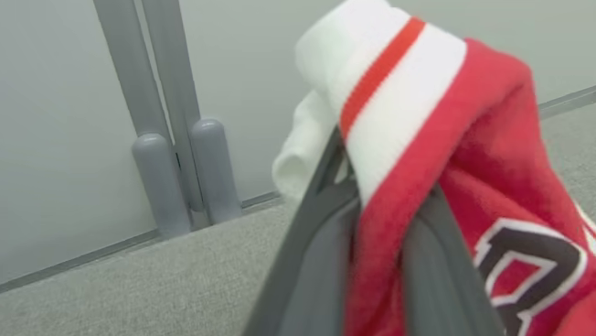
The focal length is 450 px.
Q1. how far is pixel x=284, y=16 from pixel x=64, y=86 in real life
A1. It comes to 24.6 cm.

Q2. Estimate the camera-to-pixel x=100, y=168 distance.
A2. I'd say 56.4 cm.

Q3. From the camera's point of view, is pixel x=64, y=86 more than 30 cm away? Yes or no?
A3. Yes

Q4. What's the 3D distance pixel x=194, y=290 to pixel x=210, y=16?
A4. Around 33.0 cm, point to point.

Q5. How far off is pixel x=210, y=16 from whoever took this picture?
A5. The depth is 49.1 cm.

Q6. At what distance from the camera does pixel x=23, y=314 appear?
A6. The camera is 26.1 cm from pixel x=23, y=314.

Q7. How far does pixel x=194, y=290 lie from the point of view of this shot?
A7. 26.0 cm, roughly.

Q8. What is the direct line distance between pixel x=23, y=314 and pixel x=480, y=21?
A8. About 64.4 cm.

